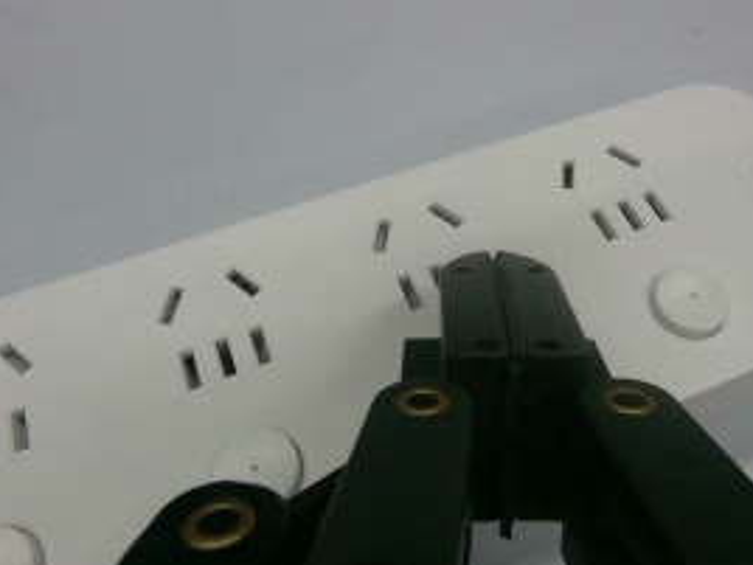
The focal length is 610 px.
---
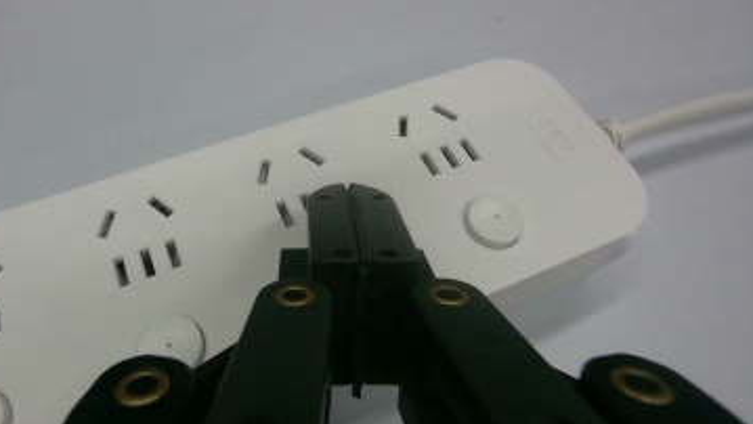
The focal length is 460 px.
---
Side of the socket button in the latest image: right.
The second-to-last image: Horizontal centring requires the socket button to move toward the left.
